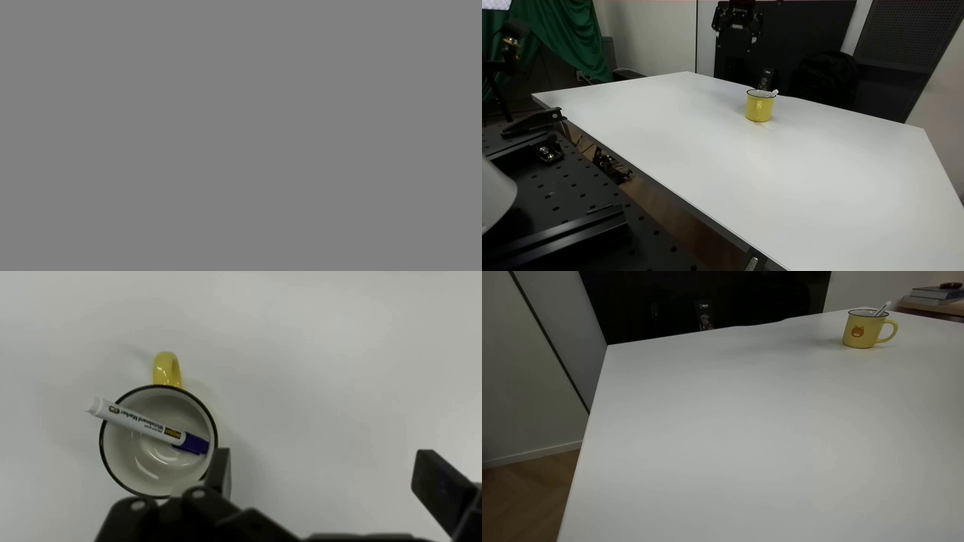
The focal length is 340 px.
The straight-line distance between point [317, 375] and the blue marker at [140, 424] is 7 inches.
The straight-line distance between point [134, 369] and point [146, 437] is 3 inches.
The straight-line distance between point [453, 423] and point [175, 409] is 12 inches.
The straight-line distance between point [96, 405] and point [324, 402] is 9 inches.
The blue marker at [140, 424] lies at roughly 12 inches from the camera.
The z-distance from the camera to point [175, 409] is 13 inches.
